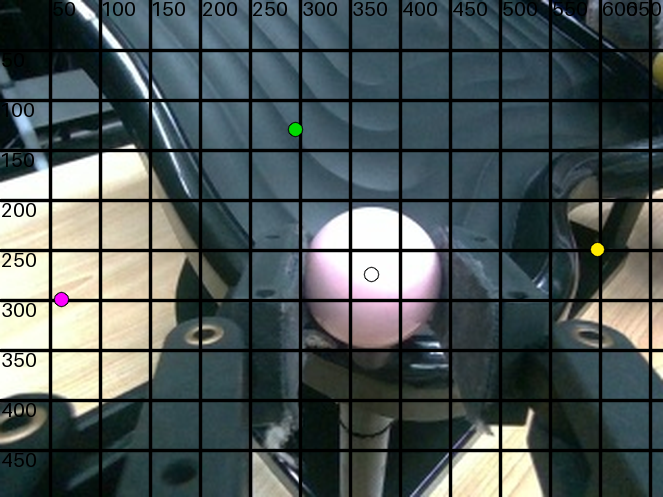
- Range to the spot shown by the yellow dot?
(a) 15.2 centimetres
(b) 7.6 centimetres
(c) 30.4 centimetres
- (c)
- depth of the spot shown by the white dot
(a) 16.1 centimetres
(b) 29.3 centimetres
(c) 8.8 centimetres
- (c)
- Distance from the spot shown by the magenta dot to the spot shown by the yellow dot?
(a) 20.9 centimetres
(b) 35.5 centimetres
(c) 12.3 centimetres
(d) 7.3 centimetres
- (b)
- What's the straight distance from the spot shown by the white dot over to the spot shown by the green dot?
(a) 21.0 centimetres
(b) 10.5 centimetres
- (b)
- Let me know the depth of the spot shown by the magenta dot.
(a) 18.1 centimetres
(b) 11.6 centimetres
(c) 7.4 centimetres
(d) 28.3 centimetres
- (d)
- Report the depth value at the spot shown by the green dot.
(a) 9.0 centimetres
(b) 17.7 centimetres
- (b)
